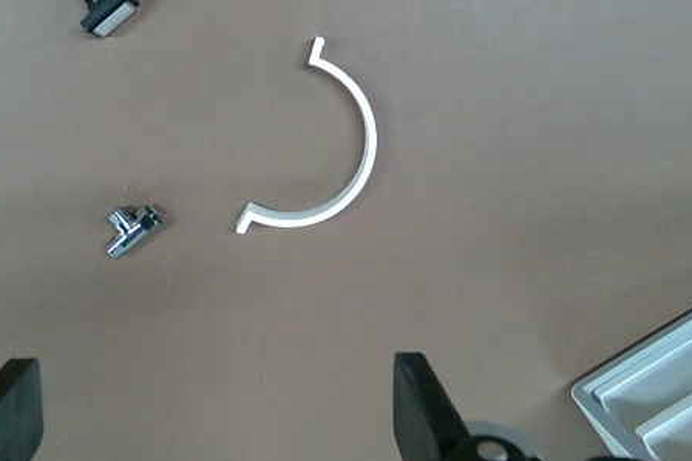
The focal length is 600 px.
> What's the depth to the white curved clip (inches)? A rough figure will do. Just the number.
22
